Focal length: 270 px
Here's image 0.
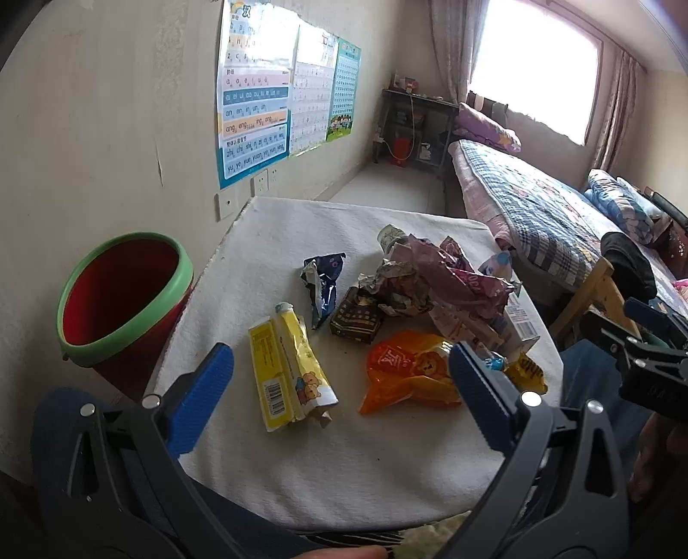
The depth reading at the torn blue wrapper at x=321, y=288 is 27.5 centimeters.
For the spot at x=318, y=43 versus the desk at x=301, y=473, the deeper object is the spot at x=318, y=43.
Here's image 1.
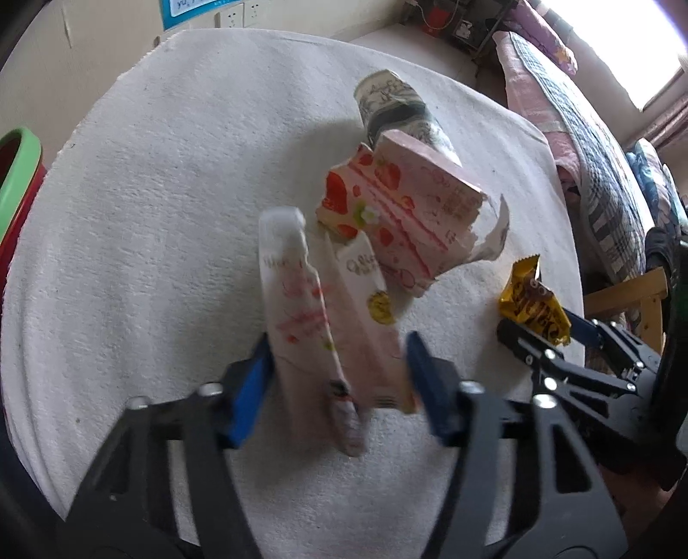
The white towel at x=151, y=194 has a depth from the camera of 12.7 centimeters.
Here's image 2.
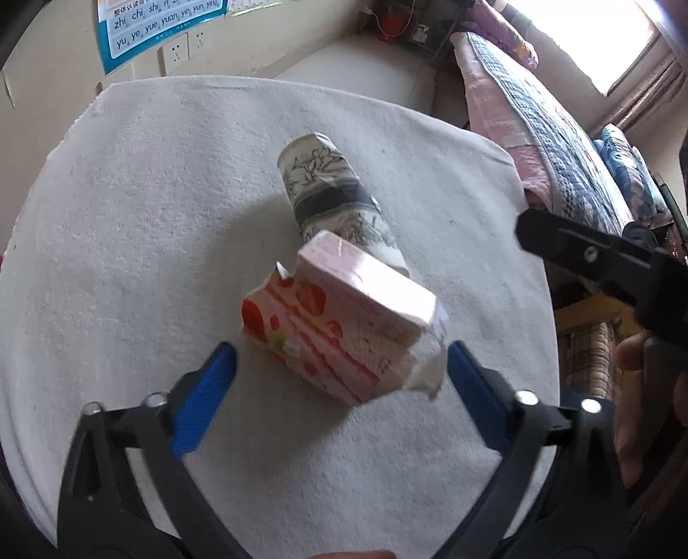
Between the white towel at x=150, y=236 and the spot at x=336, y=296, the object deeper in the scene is the white towel at x=150, y=236.
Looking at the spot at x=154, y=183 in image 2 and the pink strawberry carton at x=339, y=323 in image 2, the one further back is the spot at x=154, y=183 in image 2.
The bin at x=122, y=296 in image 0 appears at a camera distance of 35.9 centimeters.
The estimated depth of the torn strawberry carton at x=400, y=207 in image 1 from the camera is 12.2 centimeters.
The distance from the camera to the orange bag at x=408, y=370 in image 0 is 23.3 centimeters.
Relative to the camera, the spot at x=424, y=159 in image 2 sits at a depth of 22.8 centimeters.
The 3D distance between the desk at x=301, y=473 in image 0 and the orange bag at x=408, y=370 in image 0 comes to 13.7 centimeters.
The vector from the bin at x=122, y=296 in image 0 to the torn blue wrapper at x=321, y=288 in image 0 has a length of 38.9 centimeters.
